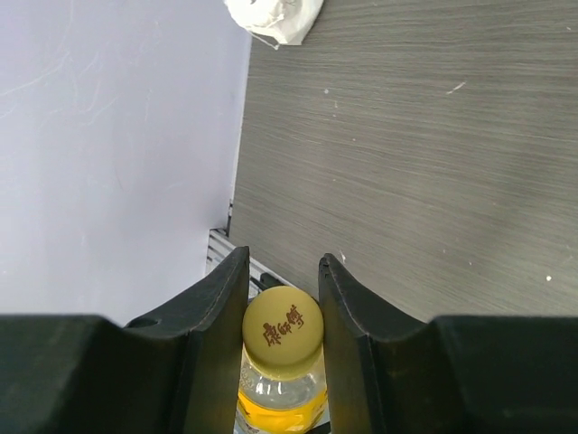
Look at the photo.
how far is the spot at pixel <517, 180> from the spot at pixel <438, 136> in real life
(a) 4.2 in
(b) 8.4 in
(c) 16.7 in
a
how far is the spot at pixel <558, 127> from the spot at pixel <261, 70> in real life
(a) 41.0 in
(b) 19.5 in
b
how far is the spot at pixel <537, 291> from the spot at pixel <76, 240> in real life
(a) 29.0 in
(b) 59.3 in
a
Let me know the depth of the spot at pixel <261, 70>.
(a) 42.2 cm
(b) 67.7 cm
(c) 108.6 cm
b
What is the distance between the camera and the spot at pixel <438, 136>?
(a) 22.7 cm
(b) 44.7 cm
b
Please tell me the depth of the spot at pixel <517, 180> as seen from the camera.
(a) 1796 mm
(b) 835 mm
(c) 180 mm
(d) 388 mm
d
